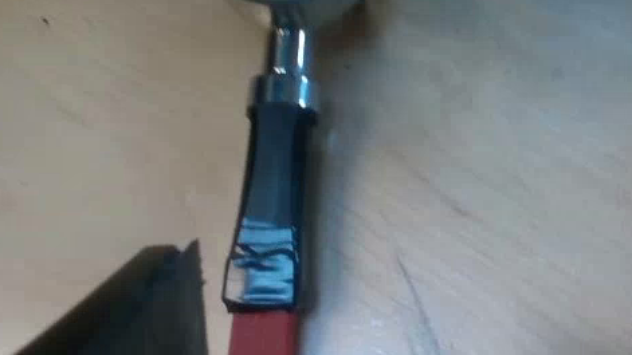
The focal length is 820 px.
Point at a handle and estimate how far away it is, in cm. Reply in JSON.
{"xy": [265, 257], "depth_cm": 27.6}
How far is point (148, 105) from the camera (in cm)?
33.0
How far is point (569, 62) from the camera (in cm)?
32.9
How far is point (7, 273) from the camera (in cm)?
30.5
